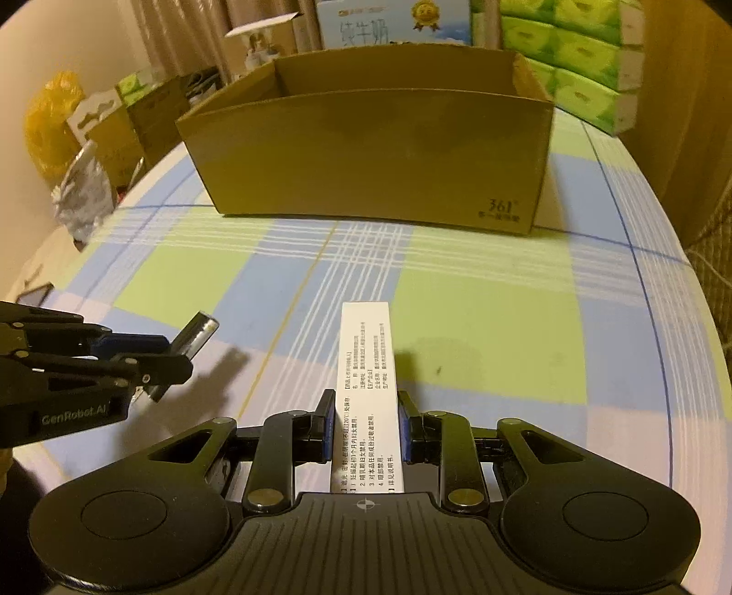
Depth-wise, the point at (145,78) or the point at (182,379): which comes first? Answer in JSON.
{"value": "point at (182,379)"}

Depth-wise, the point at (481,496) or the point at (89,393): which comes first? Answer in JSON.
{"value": "point at (481,496)"}

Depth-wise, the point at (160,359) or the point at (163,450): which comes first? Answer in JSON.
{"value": "point at (163,450)"}

